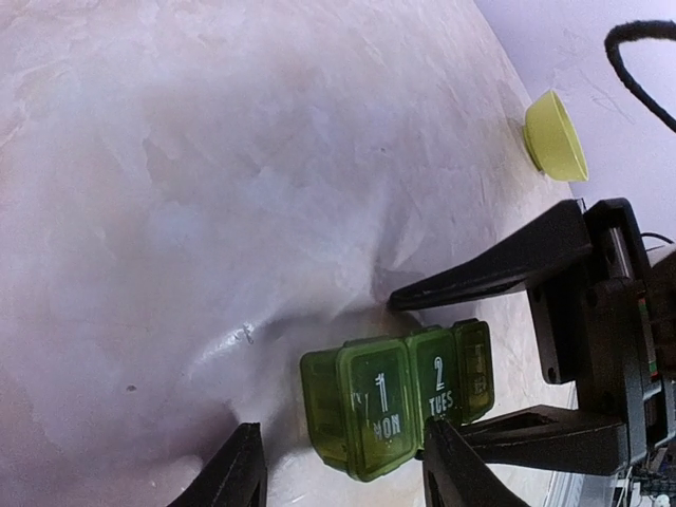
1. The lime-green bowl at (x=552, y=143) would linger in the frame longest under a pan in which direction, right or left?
right
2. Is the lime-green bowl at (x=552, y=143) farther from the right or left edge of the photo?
left
